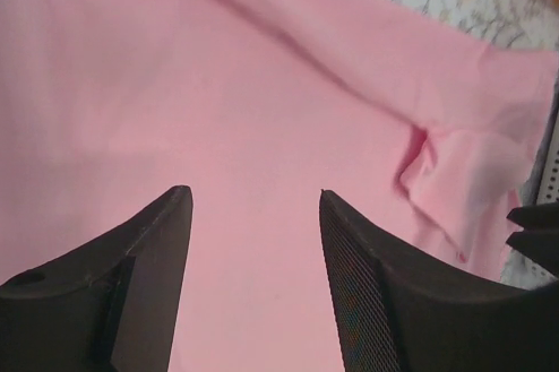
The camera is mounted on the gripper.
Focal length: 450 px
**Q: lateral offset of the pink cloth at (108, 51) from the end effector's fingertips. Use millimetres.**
Left 64 mm

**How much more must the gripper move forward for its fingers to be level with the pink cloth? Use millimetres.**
74 mm

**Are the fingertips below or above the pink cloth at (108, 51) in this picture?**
Below

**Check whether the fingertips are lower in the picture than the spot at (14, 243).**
No

